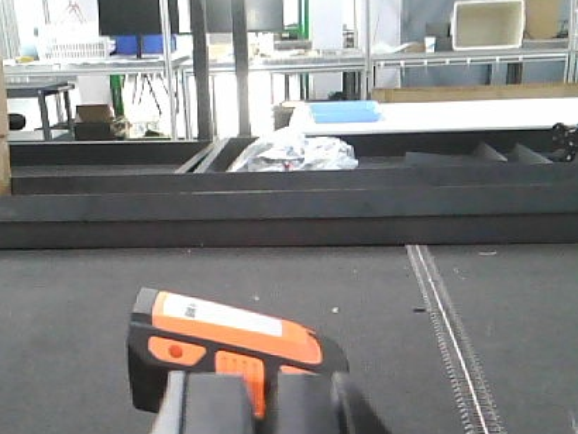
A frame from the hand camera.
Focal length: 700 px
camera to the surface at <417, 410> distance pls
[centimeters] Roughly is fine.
55 cm

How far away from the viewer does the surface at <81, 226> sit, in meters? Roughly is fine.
0.95 m

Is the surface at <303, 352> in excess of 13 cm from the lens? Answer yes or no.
yes

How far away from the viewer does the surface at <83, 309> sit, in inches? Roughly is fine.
30 in

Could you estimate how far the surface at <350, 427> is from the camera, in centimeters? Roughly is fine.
10 cm

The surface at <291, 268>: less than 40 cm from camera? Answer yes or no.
no

